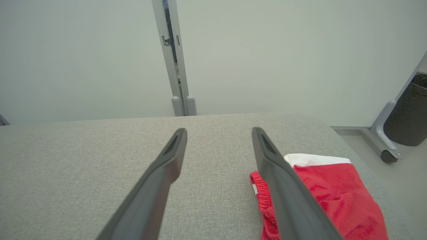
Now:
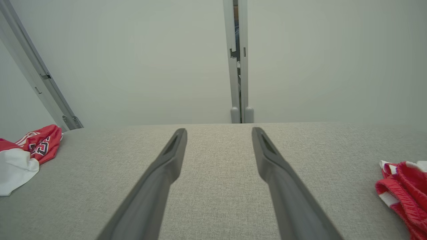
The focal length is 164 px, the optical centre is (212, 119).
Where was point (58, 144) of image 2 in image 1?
out of view
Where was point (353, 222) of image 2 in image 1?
[224, 211]
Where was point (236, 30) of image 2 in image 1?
[167, 17]
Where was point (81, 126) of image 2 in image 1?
[6, 122]
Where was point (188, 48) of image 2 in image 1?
[117, 34]
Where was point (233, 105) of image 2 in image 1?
[173, 94]
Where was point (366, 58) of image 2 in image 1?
[289, 50]
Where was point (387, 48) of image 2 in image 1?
[307, 42]
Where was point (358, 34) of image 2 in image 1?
[282, 28]
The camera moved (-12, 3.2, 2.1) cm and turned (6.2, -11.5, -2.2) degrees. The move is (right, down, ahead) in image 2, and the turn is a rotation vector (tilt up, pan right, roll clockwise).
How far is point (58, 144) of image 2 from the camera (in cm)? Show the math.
In image 1: out of view, so can't triangulate
Depth by eye ≈ 44.1 cm
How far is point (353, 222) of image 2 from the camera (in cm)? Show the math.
In image 1: (224, 211)
Lens distortion: too large to triangulate
Depth by eye ≈ 19.8 cm
